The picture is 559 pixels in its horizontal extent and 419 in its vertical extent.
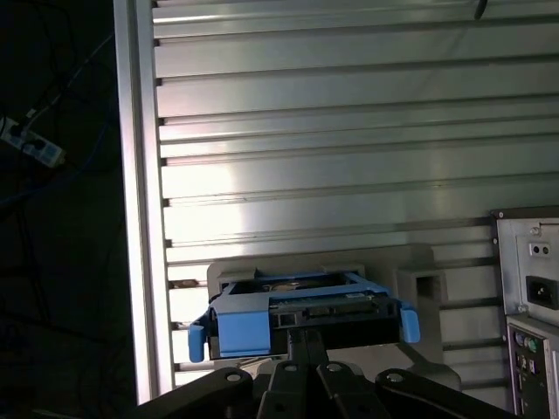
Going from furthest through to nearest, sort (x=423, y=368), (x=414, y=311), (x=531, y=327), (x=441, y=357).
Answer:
(x=441, y=357), (x=531, y=327), (x=423, y=368), (x=414, y=311)

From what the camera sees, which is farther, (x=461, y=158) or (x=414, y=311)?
(x=461, y=158)

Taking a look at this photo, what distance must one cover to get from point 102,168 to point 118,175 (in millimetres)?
57

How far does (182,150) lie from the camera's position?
1.108 feet

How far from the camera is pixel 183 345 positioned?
1.090 feet

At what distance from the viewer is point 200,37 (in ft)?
1.12

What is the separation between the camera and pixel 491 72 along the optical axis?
34.4cm

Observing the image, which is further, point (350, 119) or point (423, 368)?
point (350, 119)

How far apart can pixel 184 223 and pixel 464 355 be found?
0.30 m

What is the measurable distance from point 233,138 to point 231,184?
0.150 feet

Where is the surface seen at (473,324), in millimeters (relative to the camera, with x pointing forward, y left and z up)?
(336, -191, -108)

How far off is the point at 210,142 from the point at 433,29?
252mm

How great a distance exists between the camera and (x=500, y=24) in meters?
0.34

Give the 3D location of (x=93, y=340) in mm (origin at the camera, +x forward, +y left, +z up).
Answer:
(1128, 612, -416)

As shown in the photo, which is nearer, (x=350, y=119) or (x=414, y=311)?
(x=414, y=311)

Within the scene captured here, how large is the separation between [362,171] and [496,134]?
0.14m

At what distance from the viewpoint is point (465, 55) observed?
34.4 cm

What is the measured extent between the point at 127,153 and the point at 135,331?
17.3 centimetres

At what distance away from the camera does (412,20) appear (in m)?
0.34

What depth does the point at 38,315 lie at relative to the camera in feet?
3.67

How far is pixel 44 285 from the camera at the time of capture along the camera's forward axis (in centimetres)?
112.1

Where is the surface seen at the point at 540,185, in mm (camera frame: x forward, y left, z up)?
(342, -261, 29)

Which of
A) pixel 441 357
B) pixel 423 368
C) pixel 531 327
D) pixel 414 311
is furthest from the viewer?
pixel 441 357
